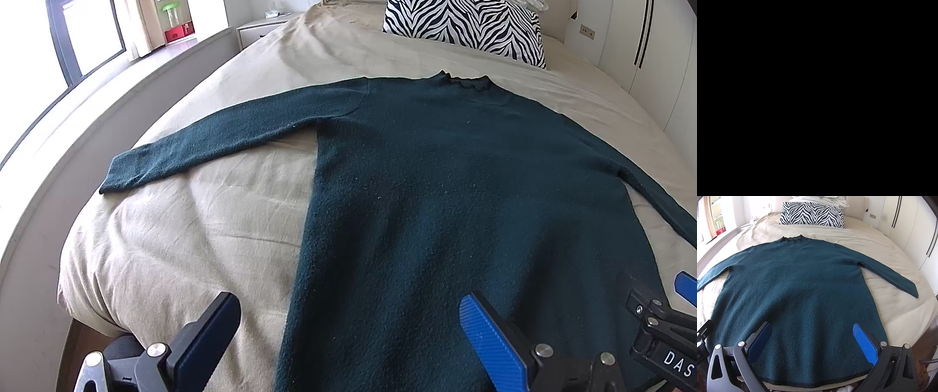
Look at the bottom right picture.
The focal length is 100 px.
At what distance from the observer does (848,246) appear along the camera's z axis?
48.1cm

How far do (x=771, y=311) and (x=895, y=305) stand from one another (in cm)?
40.0

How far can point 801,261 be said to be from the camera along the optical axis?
343 millimetres

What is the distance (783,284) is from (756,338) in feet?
0.70

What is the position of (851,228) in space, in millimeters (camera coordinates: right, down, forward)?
(349, -664, 791)

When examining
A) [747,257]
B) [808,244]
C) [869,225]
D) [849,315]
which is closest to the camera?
[849,315]

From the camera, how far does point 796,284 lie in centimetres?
27.5

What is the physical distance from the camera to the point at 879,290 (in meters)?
0.31

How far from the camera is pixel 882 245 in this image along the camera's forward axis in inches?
25.08

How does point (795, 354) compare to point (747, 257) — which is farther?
point (747, 257)

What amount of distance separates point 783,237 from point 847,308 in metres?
0.47

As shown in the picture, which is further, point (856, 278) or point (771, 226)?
point (771, 226)

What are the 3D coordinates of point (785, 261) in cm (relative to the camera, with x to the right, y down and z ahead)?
(-11.7, -11.9, 33.5)

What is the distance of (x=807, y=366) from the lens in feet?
0.50

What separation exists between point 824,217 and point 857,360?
3.300 ft

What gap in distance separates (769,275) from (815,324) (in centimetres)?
21.1

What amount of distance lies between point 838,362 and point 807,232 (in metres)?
0.68

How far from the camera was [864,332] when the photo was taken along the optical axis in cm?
8.6

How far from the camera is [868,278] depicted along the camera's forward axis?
33.6 centimetres

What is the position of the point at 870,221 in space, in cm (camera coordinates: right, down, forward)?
(126.6, -166.7, 157.4)

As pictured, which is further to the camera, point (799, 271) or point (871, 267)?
point (871, 267)

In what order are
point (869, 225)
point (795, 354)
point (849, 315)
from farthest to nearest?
point (869, 225), point (849, 315), point (795, 354)

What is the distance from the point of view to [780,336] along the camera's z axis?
0.18 m
